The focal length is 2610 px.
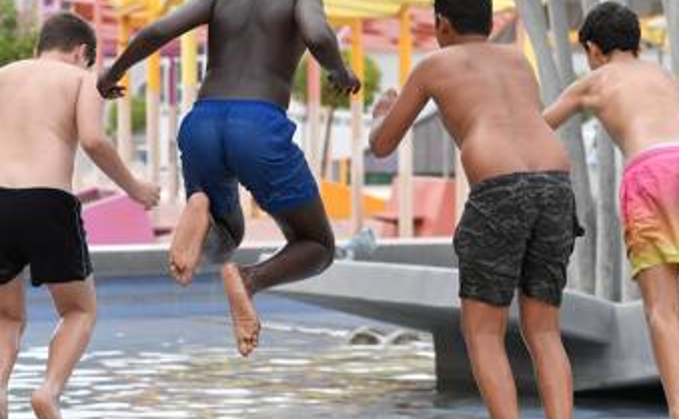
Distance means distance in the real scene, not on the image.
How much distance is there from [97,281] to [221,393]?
24.9ft

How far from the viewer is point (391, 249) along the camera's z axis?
748 inches

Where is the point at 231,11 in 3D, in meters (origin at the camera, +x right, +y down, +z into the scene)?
(-0.30, -0.56, 7.33)

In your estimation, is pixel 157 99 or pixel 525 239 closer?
pixel 525 239

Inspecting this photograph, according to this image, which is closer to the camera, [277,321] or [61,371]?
[61,371]

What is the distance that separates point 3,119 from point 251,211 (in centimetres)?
1956

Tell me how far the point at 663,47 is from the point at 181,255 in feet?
136

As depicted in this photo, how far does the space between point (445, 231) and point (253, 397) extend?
57.1 ft

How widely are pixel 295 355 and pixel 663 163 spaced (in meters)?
7.02

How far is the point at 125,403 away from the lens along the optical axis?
11.5 m

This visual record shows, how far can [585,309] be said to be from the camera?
435 inches

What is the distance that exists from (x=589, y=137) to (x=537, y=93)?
3098cm

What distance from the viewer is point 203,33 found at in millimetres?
31525

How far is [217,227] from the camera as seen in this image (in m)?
7.34

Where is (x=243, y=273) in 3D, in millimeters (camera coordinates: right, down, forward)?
(-272, 181, 7392)

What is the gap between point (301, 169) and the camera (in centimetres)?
732

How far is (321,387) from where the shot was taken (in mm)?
12274

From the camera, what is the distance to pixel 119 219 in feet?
83.9

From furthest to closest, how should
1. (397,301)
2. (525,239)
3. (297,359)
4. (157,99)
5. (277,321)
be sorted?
(157,99), (277,321), (297,359), (397,301), (525,239)

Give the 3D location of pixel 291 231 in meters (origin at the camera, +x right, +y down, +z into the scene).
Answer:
(-0.14, 0.06, 7.47)

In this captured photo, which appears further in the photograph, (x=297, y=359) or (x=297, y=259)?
(x=297, y=359)

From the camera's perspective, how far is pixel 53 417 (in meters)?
8.13

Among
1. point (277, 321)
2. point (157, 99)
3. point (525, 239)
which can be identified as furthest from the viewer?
point (157, 99)
